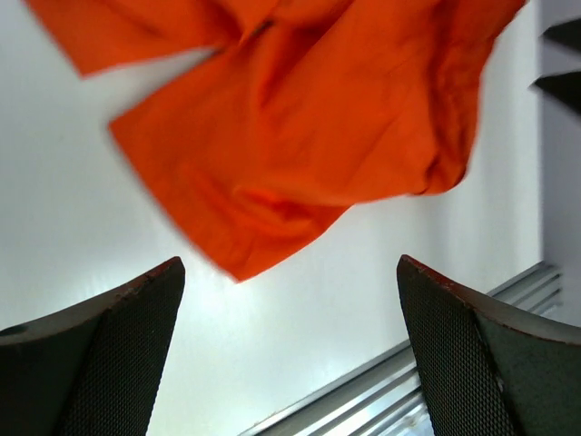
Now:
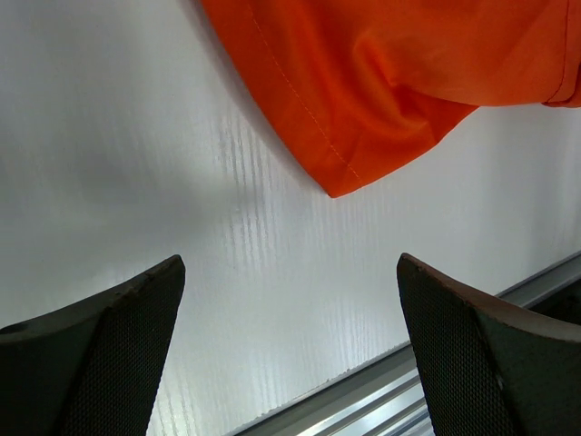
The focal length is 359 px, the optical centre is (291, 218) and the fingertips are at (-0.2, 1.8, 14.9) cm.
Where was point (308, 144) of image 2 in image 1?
[217, 247]
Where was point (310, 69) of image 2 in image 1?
[211, 203]
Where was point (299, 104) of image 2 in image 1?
[206, 225]
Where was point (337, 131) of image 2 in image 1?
[237, 237]
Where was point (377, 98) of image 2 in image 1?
[261, 216]
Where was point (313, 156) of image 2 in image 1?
[222, 254]
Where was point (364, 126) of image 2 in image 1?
[258, 232]
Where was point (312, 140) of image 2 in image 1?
[220, 244]
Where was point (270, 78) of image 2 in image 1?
[185, 212]
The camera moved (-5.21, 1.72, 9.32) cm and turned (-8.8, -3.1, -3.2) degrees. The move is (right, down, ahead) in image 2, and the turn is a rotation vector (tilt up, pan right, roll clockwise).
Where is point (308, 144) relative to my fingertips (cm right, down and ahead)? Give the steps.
Match in image 1: (217, 247)
Lens distortion: small
Without the rotation = (217, 247) rotated by (8.8, 3.1, 3.2) degrees = (237, 188)
Shift in x = 237 - 308 = -71 px
Pixels from centre = 237 - 291 = -54 px
Depth = (focal length · move right - pixels from centre · move ahead) / shift = (359 · (-5.21) - (-54) · 9.32) / (-71) = (-1870.39 - (-503.28)) / (-71) = -1367.11 / (-71) = 19.3 cm
Right of the camera = (x - centre x) · depth / focal length = (308 - 291) · 19.3 / 359 = 0.9 cm
Down from the camera = (y - centre y) · depth / focal length = (144 - 218) · 19.3 / 359 = -4.0 cm
From the fingertips = (right, down, depth) - fingertips = (0.9, -4.0, 19.3) - (-0.2, 1.8, 14.9) = (1.1, -5.8, 4.4) cm
Between the fingers? no
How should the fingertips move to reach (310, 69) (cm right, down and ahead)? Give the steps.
Match in image 1: (211, 203)
Lens distortion: small
Without the rotation = (211, 203) rotated by (8.8, 3.1, 3.2) degrees = (232, 143)
Shift in x = 232 - 310 = -78 px
Pixels from centre = 232 - 291 = -59 px
Depth = (focal length · move right - pixels from centre · move ahead) / shift = (359 · (-5.21) - (-59) · 9.32) / (-78) = (-1870.39 - (-549.88)) / (-78) = -1320.51 / (-78) = 16.9 cm
Right of the camera = (x - centre x) · depth / focal length = (310 - 291) · 16.9 / 359 = 0.9 cm
Down from the camera = (y - centre y) · depth / focal length = (69 - 218) · 16.9 / 359 = -7.0 cm
From the fingertips = (right, down, depth) - fingertips = (0.9, -7.0, 16.9) - (-0.2, 1.8, 14.9) = (1.1, -8.8, 2.0) cm
Between the fingers? no
